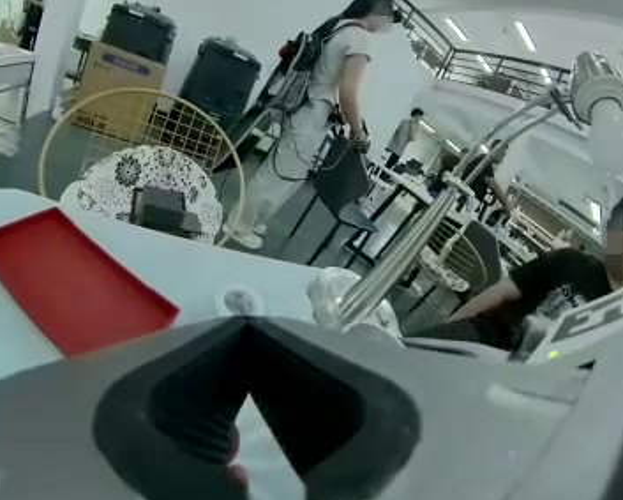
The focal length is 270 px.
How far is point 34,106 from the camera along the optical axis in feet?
3.493

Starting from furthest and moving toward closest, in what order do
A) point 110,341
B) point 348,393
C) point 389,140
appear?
point 389,140 > point 110,341 > point 348,393

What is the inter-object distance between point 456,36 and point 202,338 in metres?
6.608

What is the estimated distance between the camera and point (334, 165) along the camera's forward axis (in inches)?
58.32

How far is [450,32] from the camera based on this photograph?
4.203 meters

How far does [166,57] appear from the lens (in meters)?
1.570

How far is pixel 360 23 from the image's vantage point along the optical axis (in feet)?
3.238

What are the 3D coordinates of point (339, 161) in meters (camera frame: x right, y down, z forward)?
(0.170, -0.483, 1.450)

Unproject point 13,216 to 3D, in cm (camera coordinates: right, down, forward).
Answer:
(-32.4, -1.6, 18.0)

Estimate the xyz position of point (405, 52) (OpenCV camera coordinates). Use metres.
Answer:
(1.336, -2.398, 2.826)

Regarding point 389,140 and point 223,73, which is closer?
point 223,73

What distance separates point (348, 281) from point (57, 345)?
15.00 inches

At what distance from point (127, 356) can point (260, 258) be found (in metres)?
0.337

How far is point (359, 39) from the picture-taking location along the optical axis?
37.85 inches

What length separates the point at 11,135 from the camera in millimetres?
855

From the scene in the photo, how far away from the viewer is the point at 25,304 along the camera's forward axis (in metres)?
0.150

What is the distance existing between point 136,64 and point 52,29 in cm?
72.5

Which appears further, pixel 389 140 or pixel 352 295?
pixel 389 140

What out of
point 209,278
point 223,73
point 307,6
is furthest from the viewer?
point 307,6

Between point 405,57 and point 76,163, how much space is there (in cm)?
373.3

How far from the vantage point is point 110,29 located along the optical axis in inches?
44.39

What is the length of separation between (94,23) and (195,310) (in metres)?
4.700

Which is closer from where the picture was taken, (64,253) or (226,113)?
(64,253)
